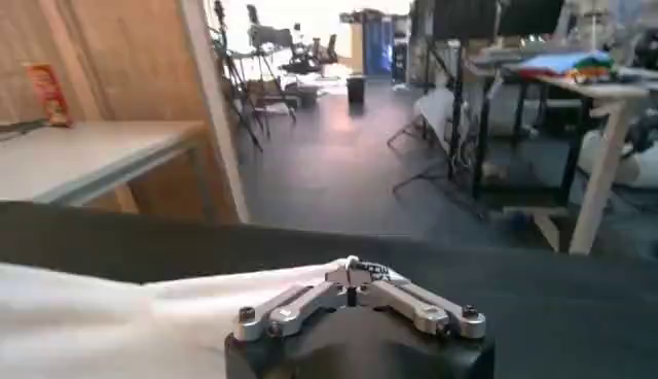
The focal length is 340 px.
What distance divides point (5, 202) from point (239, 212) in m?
0.598

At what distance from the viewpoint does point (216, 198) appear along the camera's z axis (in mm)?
1149

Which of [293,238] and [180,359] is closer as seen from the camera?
[180,359]

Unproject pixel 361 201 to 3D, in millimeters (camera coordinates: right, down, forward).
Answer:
(207, 50, 2324)

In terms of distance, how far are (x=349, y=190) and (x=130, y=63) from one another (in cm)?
161.0

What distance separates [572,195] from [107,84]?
2.573 m

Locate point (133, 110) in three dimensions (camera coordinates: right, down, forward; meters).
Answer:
(-0.795, -0.333, 1.333)

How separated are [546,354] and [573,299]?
7.9cm

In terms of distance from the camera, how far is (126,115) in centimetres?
135.2

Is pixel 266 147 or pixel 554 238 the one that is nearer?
pixel 554 238

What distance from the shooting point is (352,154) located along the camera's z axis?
10.402ft

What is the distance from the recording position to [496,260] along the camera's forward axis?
1.197 feet

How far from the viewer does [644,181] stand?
205.9 centimetres

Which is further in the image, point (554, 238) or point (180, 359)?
point (554, 238)

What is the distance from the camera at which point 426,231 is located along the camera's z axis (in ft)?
6.319

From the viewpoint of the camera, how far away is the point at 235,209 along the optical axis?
111.1 centimetres

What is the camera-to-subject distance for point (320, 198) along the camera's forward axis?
2.424 m

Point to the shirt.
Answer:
(123, 308)
